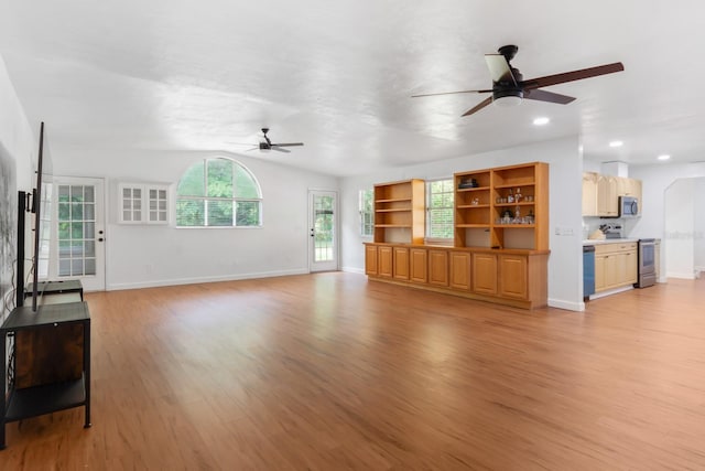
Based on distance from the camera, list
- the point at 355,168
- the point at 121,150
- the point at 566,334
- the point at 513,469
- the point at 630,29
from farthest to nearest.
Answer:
the point at 355,168 → the point at 121,150 → the point at 566,334 → the point at 630,29 → the point at 513,469

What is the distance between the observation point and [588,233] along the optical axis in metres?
7.71

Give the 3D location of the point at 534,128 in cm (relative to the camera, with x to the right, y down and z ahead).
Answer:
(243, -143, 529)

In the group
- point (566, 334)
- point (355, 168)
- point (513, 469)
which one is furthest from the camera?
point (355, 168)

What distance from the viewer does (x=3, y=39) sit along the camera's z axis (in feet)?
9.71

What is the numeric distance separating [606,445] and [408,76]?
122 inches

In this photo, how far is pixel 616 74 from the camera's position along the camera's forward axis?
344 centimetres

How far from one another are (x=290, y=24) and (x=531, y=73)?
2.10 m

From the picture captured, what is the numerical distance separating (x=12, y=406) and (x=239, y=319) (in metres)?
2.86

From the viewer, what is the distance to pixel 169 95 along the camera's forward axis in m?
4.42

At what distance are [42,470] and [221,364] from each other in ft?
5.13

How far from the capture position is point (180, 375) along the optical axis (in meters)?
3.27

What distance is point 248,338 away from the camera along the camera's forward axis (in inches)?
170

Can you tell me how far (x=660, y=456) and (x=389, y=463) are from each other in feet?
4.74

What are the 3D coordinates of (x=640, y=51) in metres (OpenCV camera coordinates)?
(2.19, -1.40, 3.01)

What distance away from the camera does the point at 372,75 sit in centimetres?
363

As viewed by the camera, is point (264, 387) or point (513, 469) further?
point (264, 387)

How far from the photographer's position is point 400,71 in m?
3.50

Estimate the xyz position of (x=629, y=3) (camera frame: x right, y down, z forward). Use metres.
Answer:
(1.68, -1.40, 2.40)

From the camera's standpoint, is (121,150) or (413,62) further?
(121,150)

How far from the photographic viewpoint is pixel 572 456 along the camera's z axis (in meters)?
2.09

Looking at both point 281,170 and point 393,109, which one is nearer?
point 393,109

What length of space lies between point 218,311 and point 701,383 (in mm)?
5262
